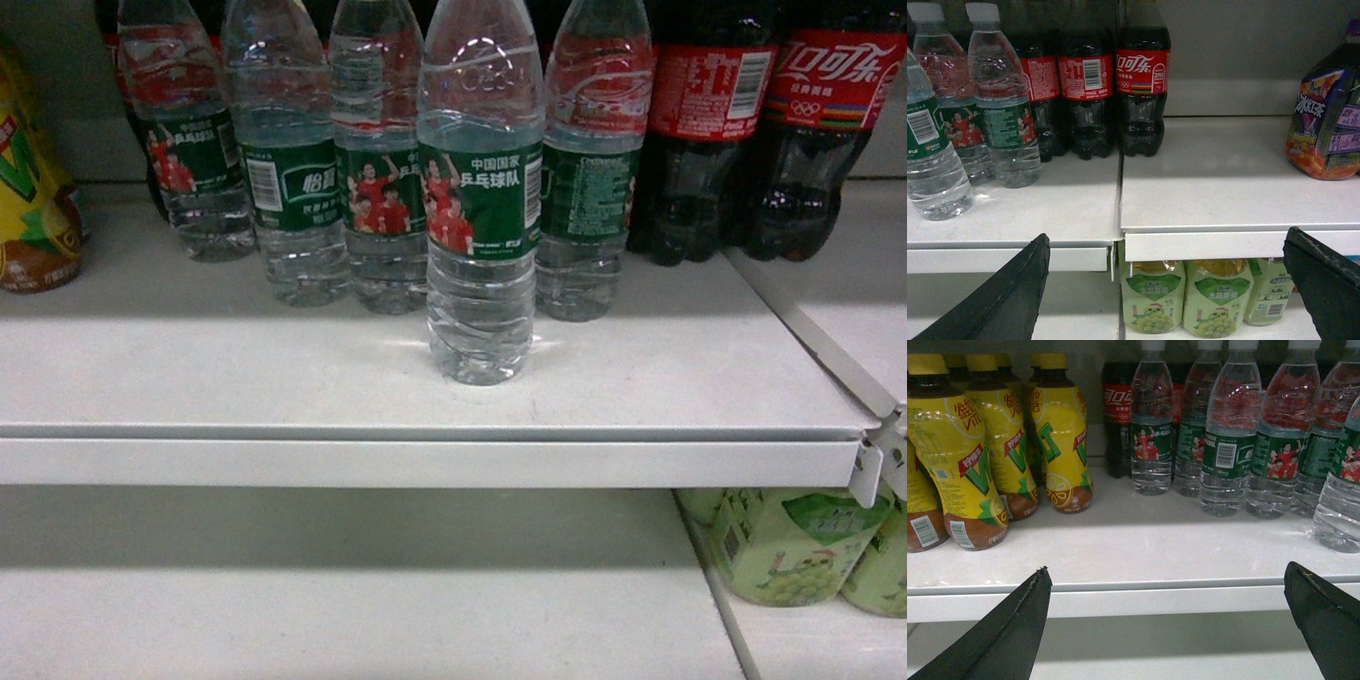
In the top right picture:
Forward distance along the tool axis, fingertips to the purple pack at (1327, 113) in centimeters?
Approximately 27.2 cm.

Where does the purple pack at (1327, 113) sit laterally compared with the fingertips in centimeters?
22.3 cm to the right.

